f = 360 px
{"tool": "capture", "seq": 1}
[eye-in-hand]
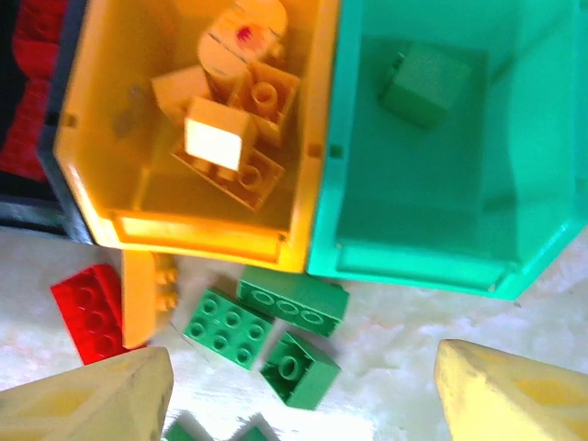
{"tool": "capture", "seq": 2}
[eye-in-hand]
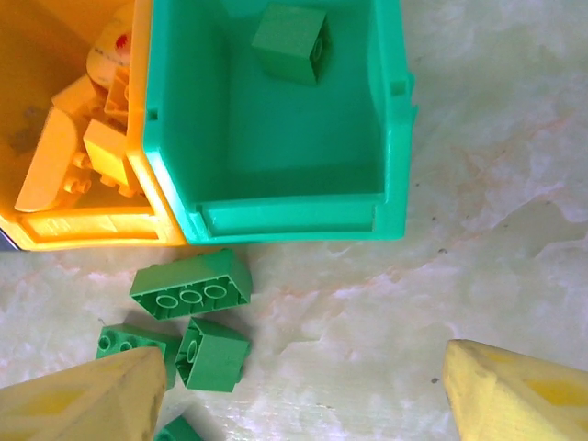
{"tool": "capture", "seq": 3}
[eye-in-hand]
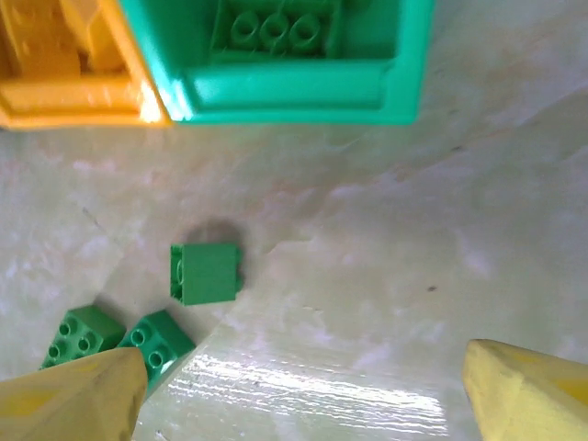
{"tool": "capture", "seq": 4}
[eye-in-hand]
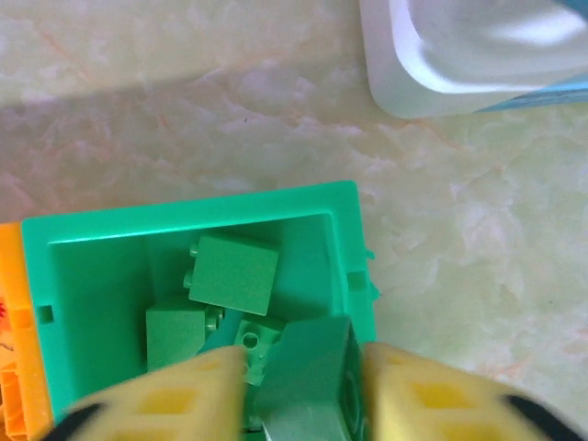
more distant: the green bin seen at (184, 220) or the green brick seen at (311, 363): the green bin
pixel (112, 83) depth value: 7.9 inches
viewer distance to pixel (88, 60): 7.9 inches
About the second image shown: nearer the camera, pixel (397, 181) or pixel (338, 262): pixel (397, 181)
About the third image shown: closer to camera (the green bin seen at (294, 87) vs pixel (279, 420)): the green bin seen at (294, 87)
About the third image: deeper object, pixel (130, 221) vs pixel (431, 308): pixel (130, 221)
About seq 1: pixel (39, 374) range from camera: 9.4 inches
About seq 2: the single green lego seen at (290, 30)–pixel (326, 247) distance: 5.2 inches
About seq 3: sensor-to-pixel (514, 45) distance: 6.9 inches
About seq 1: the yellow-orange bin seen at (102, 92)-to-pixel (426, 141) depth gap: 2.6 inches
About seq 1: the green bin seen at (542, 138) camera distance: 7.1 inches
